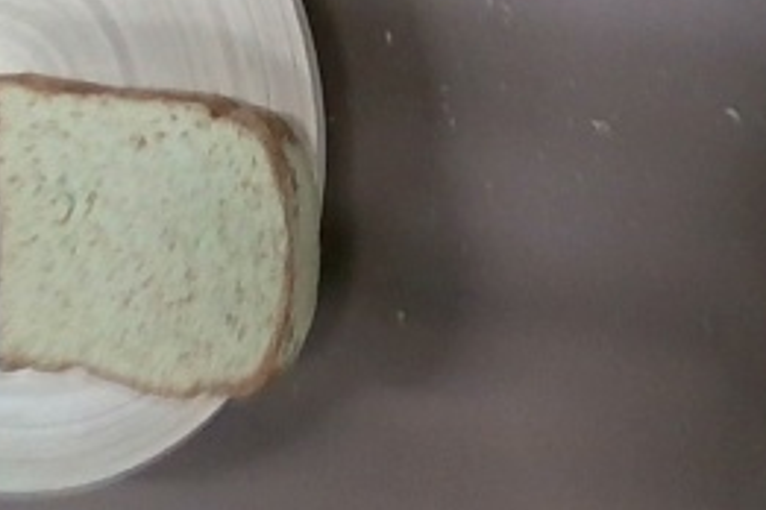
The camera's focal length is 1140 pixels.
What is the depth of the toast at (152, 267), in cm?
43.0
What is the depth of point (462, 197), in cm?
43.5
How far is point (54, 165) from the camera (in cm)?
43.2
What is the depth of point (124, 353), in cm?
43.4
